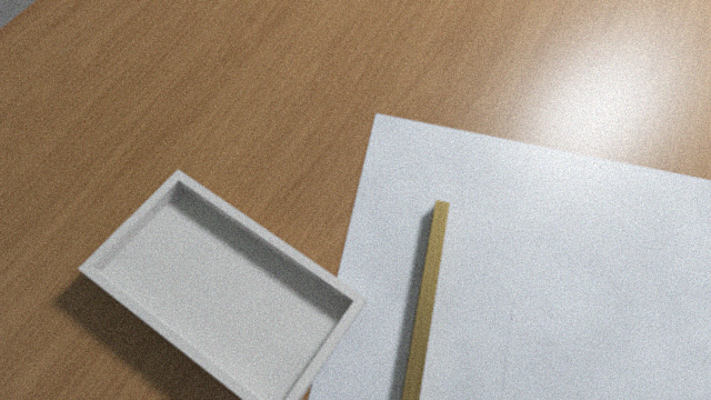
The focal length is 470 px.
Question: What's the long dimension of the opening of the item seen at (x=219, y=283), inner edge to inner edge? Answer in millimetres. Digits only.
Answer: 136

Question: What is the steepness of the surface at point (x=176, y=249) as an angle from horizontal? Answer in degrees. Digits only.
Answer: 0

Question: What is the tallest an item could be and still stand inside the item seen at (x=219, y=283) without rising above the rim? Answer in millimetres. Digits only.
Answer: 11

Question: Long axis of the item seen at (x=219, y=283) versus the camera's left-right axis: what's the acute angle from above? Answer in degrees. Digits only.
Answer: 34

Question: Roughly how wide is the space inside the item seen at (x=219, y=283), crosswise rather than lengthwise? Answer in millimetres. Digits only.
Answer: 71

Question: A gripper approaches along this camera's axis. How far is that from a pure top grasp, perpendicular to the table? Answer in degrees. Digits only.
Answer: 27

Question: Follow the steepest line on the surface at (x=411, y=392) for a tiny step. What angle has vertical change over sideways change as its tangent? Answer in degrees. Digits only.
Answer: 0

